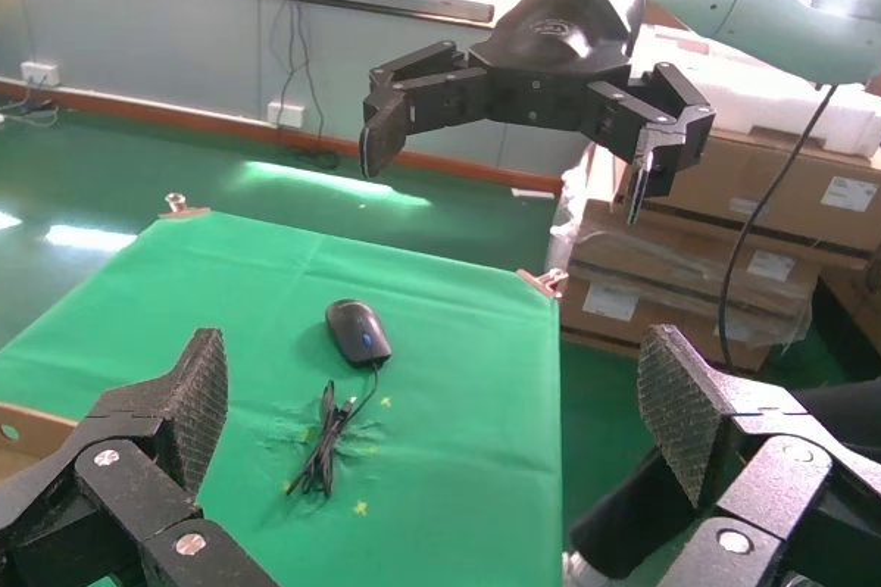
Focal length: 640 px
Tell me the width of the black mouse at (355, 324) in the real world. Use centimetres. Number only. 5.6
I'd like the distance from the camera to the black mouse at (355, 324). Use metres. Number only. 0.739
